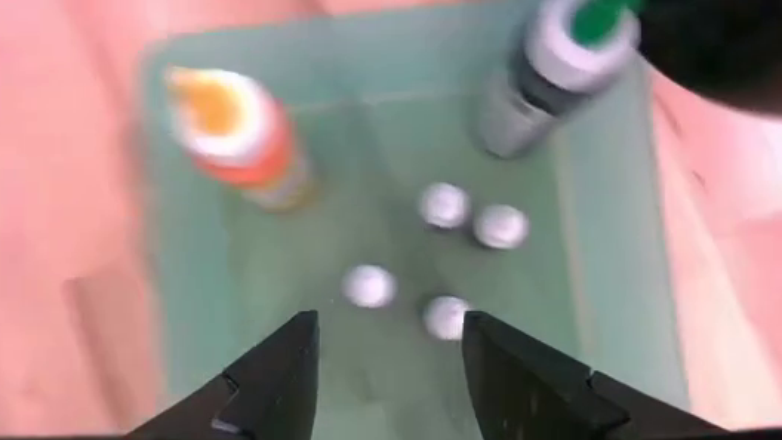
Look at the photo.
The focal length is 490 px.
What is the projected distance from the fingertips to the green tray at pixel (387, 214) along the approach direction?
0.135 m
